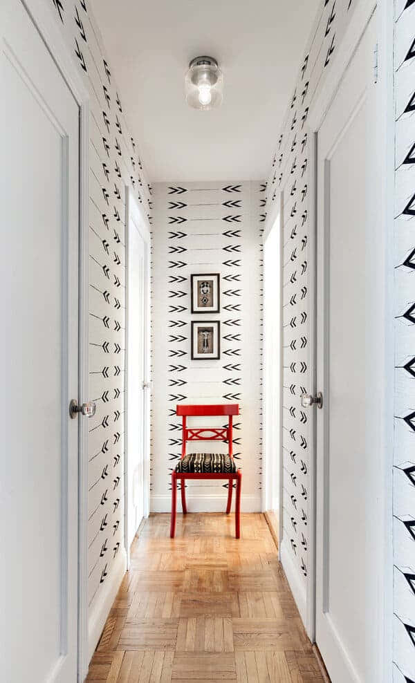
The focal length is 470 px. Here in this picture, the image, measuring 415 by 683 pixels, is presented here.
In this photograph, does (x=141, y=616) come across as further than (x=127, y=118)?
No

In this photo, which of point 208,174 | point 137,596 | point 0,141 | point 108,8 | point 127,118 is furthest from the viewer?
point 208,174

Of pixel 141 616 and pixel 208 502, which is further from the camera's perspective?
pixel 208 502

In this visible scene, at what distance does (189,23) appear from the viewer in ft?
6.19

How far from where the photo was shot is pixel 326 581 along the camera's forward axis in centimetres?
166

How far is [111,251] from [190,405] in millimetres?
1634

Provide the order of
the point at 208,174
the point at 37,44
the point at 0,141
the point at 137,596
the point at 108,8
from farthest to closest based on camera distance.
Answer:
the point at 208,174
the point at 137,596
the point at 108,8
the point at 37,44
the point at 0,141

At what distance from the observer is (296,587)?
7.11 ft

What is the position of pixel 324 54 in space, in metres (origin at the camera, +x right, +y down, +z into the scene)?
(0.42, -1.04, 1.71)

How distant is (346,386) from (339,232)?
491mm

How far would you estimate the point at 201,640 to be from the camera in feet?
6.16

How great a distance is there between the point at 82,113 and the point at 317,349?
1.18 metres

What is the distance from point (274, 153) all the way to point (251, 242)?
0.75m

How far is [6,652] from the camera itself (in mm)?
1052

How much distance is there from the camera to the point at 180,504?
3598 mm

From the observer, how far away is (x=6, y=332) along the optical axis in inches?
41.6

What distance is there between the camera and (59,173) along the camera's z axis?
1439 millimetres

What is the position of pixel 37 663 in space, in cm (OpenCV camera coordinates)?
(-44, 84, 123)

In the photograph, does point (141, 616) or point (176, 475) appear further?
point (176, 475)

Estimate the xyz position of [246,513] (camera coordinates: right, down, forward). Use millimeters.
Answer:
(295, 1295, 3574)

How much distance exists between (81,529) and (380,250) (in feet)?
4.27

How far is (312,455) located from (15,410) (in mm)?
1123

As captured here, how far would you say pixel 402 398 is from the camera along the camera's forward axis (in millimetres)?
946
